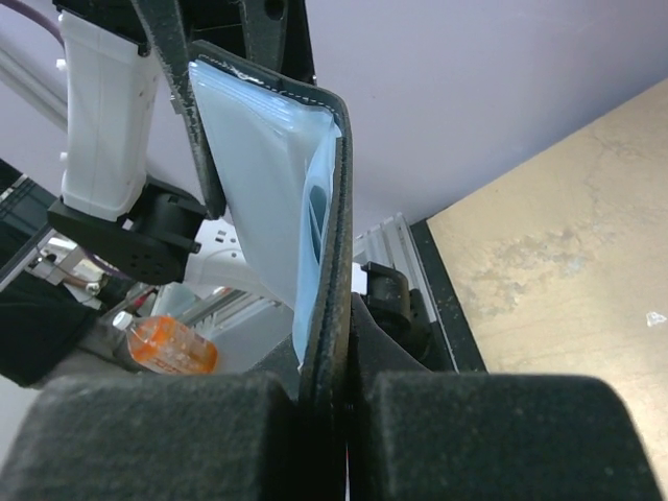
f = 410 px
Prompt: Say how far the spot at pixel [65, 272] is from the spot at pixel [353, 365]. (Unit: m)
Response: 1.198 m.

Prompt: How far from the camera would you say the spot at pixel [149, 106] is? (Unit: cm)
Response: 32.2 cm.

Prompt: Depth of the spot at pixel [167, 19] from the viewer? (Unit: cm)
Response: 16.6 cm.

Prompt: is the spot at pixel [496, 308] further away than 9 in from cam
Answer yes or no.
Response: Yes.

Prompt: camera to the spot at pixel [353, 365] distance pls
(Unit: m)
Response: 0.083 m.

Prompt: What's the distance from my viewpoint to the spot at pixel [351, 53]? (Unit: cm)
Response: 58.7 cm.

